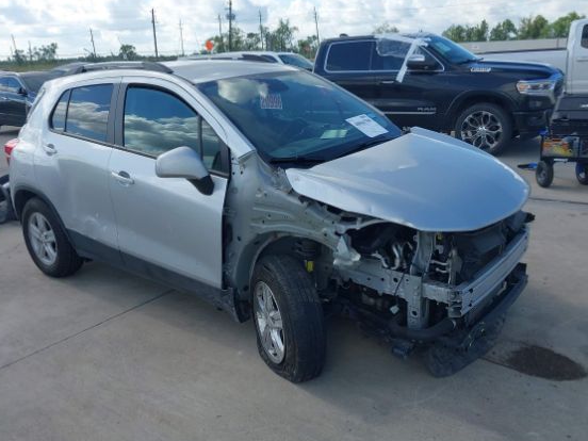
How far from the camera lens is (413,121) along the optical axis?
10.4 meters

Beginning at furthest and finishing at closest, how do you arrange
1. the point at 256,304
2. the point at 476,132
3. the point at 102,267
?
the point at 476,132 → the point at 102,267 → the point at 256,304

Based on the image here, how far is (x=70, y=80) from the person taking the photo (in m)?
4.99

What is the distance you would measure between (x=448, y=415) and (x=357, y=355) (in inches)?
30.9

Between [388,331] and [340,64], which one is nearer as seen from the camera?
[388,331]

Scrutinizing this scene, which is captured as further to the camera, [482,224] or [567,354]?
[567,354]

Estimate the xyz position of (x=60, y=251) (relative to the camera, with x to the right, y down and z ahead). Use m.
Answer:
(-2.01, 0.27, 5.15)

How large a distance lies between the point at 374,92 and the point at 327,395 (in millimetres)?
7904

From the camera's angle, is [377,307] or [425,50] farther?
[425,50]

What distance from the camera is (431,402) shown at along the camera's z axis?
3.38 metres

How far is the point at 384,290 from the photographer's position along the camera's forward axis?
10.7ft

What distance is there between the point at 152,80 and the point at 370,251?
79.8 inches

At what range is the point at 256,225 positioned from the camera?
3.56m

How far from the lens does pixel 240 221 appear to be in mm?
3633

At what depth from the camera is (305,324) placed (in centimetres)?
335

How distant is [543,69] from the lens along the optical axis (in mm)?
9369

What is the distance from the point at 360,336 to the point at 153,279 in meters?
1.54

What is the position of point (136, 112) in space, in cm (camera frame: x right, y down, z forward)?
(-112, -77, 428)

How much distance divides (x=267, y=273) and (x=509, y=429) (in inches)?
59.5

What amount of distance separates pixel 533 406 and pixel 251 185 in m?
1.97

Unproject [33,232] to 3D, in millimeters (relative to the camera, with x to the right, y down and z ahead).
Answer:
(-2352, 111, 5399)

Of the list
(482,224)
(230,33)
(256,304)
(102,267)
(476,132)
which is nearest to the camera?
(482,224)

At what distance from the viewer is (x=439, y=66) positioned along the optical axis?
9952 mm
